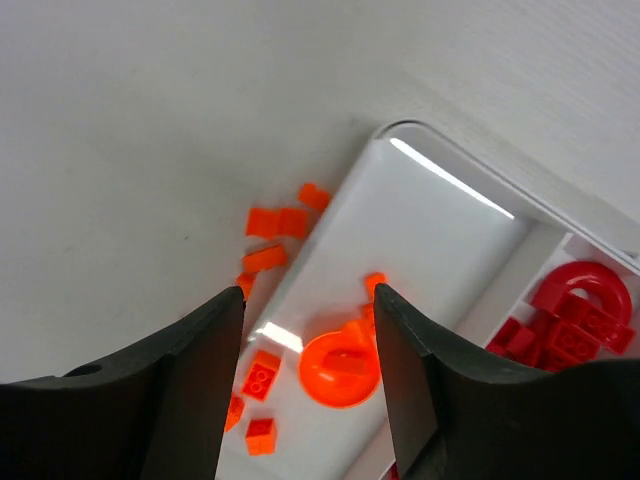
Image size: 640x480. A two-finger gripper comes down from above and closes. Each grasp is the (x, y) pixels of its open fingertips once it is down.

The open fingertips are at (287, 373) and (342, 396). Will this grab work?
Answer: No

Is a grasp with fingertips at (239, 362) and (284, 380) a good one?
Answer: Yes

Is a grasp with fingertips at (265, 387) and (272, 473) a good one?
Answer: No

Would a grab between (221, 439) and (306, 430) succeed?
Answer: Yes

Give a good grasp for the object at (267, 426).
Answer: [[231, 434], [293, 430]]

